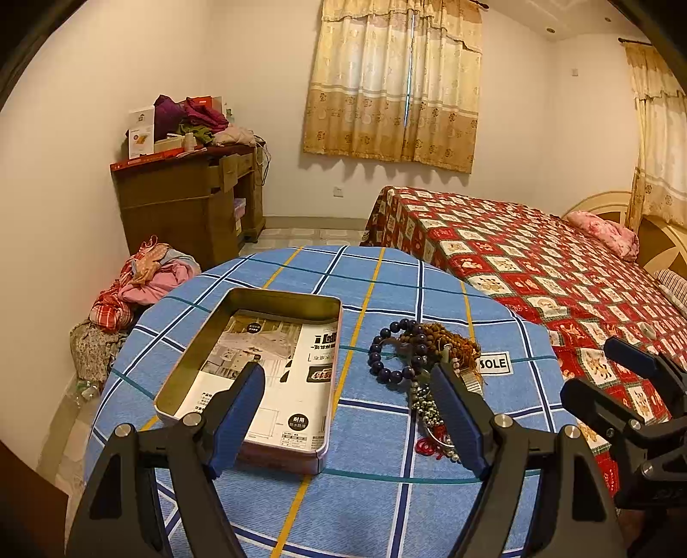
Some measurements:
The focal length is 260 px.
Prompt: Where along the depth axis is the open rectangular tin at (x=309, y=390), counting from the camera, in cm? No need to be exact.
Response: 25 cm

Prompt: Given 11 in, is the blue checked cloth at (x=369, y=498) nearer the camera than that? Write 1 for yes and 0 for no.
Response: 1

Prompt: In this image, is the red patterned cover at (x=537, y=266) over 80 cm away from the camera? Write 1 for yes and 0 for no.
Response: 0

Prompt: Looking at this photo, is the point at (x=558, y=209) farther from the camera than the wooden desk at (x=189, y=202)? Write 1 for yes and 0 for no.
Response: 1

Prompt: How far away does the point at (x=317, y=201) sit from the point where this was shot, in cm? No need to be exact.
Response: 221 cm

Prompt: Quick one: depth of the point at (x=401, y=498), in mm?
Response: 160 mm

